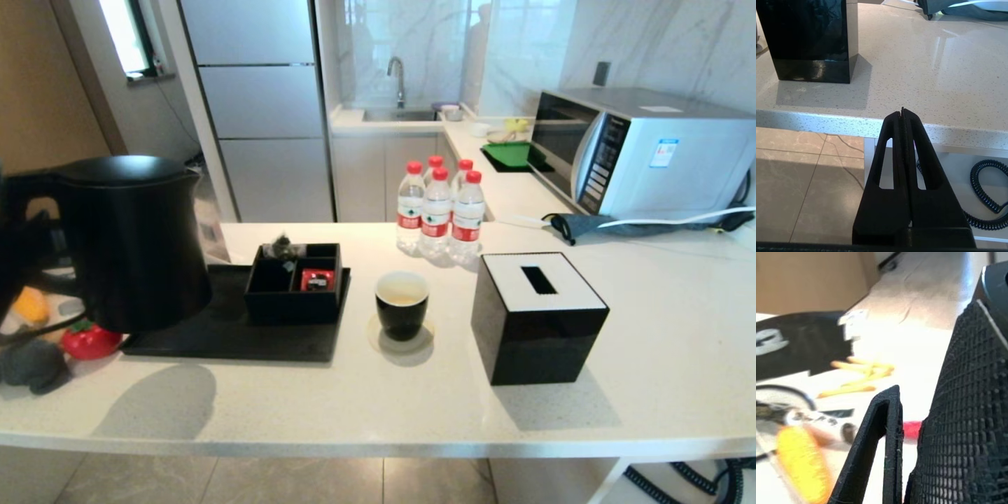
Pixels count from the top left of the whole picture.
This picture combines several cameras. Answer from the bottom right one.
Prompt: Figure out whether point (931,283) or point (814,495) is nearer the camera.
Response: Point (814,495).

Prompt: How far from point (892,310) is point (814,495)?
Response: Roughly 2.47 m.

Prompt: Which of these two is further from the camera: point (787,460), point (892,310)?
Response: It would be point (892,310).

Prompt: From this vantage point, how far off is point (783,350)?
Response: Roughly 0.80 m from the viewpoint.

